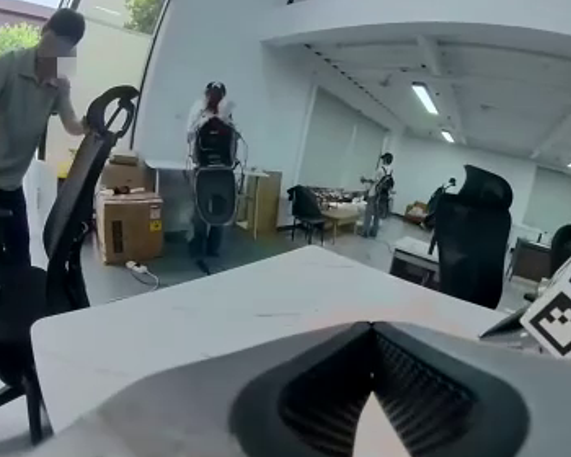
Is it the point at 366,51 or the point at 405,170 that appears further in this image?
the point at 405,170

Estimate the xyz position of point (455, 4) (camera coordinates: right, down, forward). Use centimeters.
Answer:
(116.7, -171.3, 108.3)

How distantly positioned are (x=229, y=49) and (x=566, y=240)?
10.682ft

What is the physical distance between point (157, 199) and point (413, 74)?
3.330 m

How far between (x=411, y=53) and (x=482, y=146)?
2460 mm

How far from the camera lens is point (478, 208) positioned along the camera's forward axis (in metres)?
0.817

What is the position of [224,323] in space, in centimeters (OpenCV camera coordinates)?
(-10.5, 15.7, 41.4)

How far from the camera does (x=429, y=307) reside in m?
0.498

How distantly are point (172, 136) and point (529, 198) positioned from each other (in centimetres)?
555.6

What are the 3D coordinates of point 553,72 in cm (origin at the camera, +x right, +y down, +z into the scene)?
(257.5, -154.7, 117.3)

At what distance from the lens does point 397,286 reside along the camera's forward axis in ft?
1.959

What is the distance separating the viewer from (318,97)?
3.559 meters

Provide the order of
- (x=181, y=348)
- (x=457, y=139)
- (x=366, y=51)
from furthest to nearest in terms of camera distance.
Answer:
(x=457, y=139)
(x=366, y=51)
(x=181, y=348)

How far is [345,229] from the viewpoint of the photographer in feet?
14.391

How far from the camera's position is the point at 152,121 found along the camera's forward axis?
2351mm

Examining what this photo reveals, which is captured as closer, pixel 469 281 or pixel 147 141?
pixel 469 281

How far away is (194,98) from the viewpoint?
2.496m

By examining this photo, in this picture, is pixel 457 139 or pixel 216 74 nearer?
pixel 216 74

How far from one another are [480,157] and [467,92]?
1.492 meters

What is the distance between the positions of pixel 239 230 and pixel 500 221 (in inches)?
112.13

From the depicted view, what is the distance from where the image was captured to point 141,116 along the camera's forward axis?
228.9 centimetres

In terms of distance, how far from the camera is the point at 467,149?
11.537ft

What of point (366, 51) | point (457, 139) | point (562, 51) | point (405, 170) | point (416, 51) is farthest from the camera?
point (405, 170)
